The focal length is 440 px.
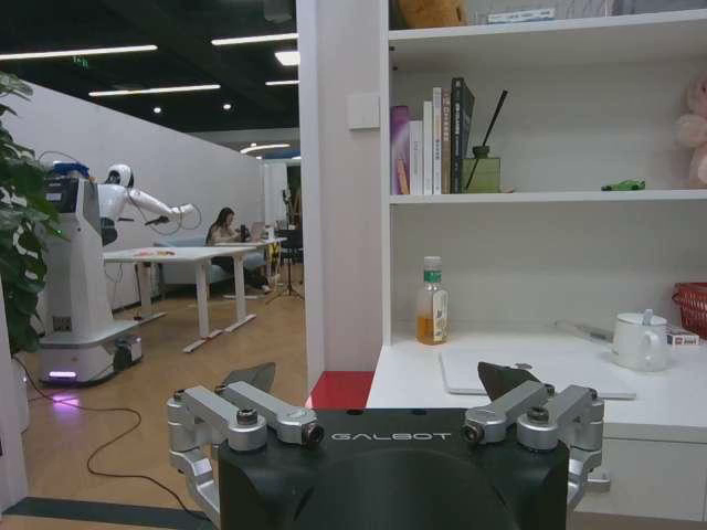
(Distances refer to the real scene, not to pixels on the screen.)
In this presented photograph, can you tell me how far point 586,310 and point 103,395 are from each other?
2.685 m

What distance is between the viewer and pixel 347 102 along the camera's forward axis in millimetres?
1190

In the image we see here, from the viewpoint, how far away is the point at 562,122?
1.112m

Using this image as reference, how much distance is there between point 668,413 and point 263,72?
7409 mm

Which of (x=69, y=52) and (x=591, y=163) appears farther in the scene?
(x=69, y=52)

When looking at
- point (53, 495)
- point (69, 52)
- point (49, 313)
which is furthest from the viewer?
point (69, 52)

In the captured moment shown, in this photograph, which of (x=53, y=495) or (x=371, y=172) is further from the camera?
(x=53, y=495)

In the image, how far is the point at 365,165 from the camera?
3.967 ft

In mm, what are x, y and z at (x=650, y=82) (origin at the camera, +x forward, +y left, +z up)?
(1070, -735, 473)

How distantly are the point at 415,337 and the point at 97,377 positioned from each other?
2.506m

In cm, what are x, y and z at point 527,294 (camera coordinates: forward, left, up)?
(118.6, -47.3, -6.2)

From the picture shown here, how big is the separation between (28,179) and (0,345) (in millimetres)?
861

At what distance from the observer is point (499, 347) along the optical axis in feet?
3.251

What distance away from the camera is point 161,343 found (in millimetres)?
3640

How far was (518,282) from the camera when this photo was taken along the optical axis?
46.66 inches

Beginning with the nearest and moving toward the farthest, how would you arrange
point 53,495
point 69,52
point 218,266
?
point 53,495 → point 218,266 → point 69,52

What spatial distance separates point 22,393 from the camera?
2199mm

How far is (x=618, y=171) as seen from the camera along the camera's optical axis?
1.109m

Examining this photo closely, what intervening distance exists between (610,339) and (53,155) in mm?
4626

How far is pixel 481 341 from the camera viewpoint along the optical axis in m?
1.038

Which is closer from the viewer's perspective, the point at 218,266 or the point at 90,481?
the point at 90,481

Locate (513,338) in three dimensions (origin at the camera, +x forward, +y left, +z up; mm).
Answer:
(1057, -386, -163)

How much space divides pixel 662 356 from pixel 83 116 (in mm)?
5088
